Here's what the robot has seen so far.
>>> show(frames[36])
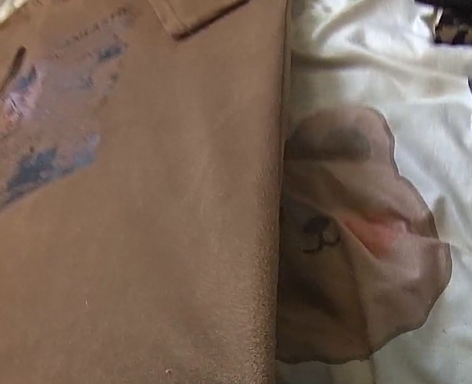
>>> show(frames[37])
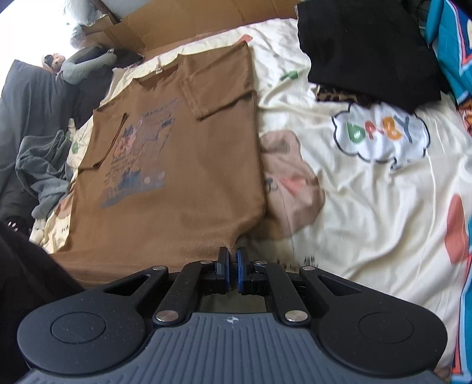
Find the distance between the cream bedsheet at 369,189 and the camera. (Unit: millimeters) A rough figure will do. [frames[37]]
264
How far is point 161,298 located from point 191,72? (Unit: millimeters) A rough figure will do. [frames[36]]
207
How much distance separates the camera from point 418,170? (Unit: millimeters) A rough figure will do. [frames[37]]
236
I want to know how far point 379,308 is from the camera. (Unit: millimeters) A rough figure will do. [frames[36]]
247
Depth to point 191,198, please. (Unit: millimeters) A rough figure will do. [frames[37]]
354
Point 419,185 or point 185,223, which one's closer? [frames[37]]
point 419,185
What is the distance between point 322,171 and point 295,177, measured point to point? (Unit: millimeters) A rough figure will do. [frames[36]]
18
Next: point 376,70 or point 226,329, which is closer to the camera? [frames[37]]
point 226,329
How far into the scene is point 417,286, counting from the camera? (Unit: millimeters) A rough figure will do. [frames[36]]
245
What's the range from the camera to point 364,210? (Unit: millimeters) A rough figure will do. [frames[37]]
258
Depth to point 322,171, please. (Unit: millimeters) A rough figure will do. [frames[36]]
309
